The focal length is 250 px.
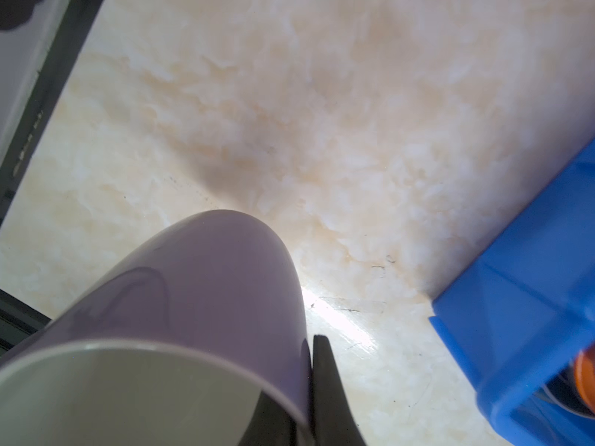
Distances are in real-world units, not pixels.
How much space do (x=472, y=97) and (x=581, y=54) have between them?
0.260ft

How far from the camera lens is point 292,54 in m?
0.18

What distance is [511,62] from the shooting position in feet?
0.59

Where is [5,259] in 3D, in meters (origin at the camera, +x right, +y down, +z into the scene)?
(-0.262, 0.030, 0.222)

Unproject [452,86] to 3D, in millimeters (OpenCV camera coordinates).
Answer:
(116, -96, 186)

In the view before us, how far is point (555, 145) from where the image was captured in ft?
0.65

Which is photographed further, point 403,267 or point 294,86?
point 403,267

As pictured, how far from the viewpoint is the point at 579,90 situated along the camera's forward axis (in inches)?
7.36

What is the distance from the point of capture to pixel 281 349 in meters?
0.07

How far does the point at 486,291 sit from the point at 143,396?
232 millimetres

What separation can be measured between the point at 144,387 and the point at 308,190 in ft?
0.51

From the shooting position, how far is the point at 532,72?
183 mm

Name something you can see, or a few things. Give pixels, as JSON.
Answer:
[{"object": "lavender mug", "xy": [188, 289]}]

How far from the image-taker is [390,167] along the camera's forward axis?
0.663 feet

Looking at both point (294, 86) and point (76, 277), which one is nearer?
point (294, 86)

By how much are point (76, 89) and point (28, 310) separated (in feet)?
0.66

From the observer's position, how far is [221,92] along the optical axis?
0.18 metres

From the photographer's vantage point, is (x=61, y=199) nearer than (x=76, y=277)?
Yes
